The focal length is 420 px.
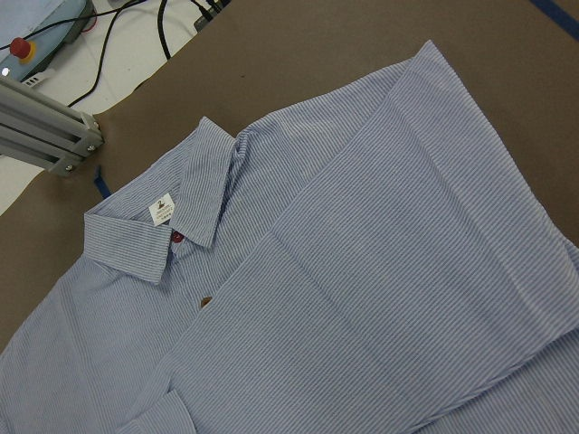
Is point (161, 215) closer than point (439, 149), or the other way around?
point (439, 149)

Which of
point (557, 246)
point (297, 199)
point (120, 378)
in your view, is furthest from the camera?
point (120, 378)

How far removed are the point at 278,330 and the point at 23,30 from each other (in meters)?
0.652

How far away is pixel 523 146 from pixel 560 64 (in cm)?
6.5

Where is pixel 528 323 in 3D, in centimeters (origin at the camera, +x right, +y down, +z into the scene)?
(15.0, 6.8, 26.4)

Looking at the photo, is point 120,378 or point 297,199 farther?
point 120,378

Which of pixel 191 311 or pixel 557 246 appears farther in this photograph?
pixel 191 311

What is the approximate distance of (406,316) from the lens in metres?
0.296

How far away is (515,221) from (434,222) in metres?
0.052

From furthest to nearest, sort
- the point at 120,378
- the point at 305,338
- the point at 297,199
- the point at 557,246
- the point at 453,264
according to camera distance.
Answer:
the point at 120,378, the point at 297,199, the point at 305,338, the point at 453,264, the point at 557,246

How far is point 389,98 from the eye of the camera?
336 mm

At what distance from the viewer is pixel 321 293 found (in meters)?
0.325

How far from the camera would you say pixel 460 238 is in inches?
11.59

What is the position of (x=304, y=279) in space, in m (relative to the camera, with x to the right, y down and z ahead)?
(0.011, 0.051, 0.332)

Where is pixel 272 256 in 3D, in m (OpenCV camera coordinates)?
(-0.015, 0.034, 0.346)

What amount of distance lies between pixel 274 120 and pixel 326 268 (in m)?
0.139

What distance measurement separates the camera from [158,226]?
1.290 feet

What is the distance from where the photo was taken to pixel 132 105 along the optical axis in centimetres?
43.9

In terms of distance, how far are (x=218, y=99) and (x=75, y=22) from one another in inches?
15.21

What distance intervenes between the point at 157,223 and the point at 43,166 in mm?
142

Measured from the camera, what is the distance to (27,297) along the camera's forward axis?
44.3 centimetres

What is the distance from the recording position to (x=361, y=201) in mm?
327

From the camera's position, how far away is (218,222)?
37.1 centimetres
